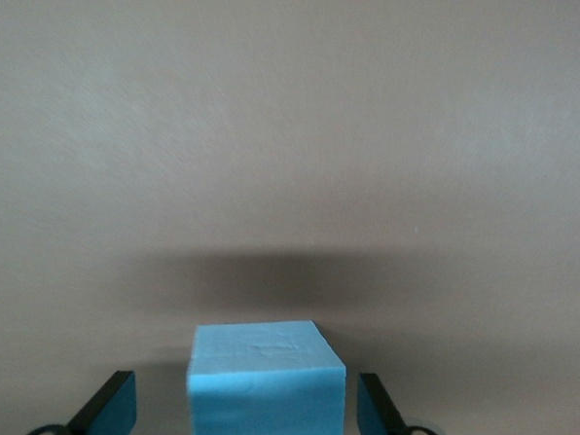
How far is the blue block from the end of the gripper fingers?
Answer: 1.3 inches
